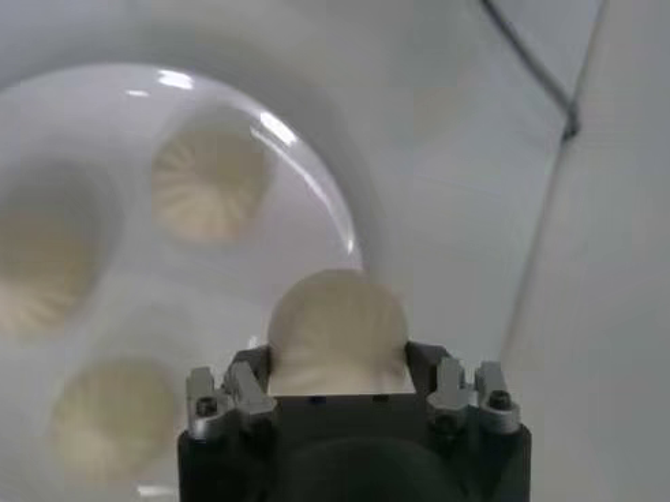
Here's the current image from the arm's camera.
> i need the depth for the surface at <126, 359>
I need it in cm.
32.8 centimetres
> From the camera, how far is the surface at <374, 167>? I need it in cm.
38.7 centimetres
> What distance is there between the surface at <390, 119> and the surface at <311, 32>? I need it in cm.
9.6 centimetres
